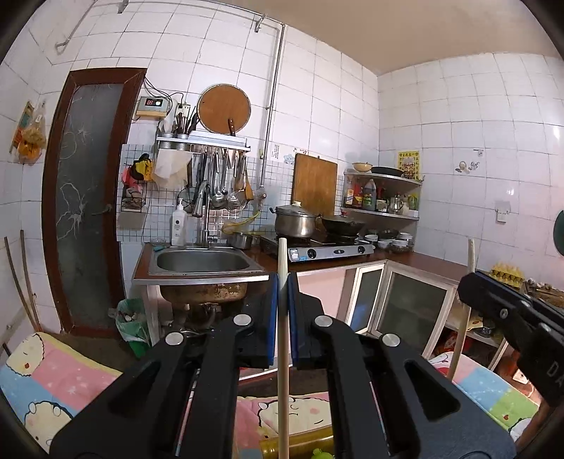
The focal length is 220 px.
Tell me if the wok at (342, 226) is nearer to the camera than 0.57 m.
no

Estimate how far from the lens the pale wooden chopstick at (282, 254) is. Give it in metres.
around 0.131 m

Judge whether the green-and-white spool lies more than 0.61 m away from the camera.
I can't spot any green-and-white spool.

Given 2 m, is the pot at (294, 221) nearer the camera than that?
yes

